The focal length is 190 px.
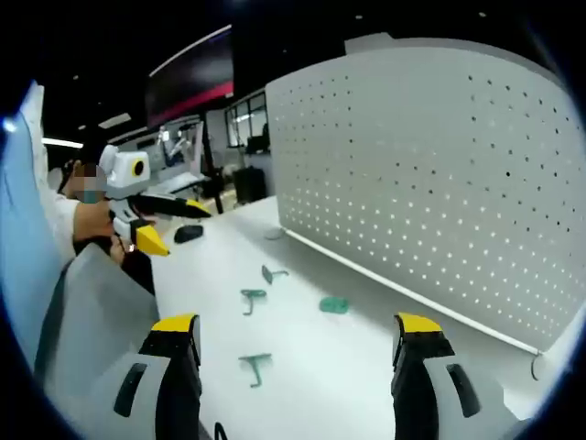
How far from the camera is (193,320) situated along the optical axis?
9.2 cm

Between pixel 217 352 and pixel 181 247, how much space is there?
13.78 inches

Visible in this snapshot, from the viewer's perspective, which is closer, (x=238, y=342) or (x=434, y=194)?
(x=434, y=194)

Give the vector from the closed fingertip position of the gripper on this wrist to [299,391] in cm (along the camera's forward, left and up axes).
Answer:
(3.7, 0.8, -13.6)

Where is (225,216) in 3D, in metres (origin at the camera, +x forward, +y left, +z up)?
(0.628, 0.241, 0.034)

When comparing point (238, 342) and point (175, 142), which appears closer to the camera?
point (238, 342)

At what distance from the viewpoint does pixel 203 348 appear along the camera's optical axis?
0.707 ft

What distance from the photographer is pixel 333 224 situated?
0.362 meters

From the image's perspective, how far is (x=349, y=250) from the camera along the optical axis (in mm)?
356

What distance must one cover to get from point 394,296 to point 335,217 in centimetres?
17.7

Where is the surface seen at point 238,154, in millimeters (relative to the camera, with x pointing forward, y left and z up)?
(4602, 1500, 1863)

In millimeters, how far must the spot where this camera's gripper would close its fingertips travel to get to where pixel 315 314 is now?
164

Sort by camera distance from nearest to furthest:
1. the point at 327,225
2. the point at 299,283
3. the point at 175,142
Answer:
the point at 299,283, the point at 327,225, the point at 175,142

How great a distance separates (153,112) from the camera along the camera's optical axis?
2.096 feet

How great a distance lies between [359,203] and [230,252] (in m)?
0.308

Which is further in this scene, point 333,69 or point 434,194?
point 333,69

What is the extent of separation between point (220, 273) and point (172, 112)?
30.34 inches

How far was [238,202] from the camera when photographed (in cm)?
296.7

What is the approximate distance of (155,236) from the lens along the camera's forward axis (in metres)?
0.180

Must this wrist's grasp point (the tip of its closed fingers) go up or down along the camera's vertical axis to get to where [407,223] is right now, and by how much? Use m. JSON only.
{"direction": "up", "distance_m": 0.060}

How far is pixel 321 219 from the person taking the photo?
0.384 metres

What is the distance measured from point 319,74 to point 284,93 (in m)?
0.099

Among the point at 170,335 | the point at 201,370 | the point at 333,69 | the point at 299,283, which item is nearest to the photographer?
the point at 170,335

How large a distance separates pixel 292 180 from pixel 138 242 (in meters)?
0.318

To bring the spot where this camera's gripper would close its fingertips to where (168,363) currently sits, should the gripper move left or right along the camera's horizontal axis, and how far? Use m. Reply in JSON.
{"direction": "left", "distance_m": 0.065}

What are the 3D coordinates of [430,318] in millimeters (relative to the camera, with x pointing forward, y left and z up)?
(226, -210, -144)

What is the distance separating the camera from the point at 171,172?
10.951 feet
